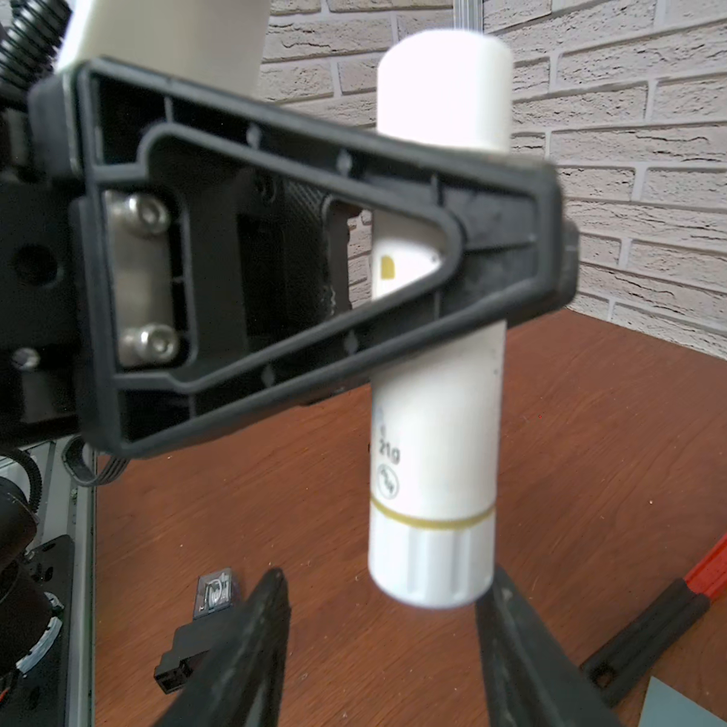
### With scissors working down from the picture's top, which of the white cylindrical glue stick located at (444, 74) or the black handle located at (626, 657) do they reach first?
The white cylindrical glue stick.

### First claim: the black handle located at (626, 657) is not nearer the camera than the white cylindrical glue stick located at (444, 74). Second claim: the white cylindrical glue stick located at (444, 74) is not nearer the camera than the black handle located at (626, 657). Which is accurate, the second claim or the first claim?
The first claim.

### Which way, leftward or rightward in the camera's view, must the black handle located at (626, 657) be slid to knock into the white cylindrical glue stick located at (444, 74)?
Leftward.

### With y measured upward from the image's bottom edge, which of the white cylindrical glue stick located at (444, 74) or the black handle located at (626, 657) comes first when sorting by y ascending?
The black handle.

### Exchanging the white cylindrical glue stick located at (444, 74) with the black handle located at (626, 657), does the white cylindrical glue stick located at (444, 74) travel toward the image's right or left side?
Right.

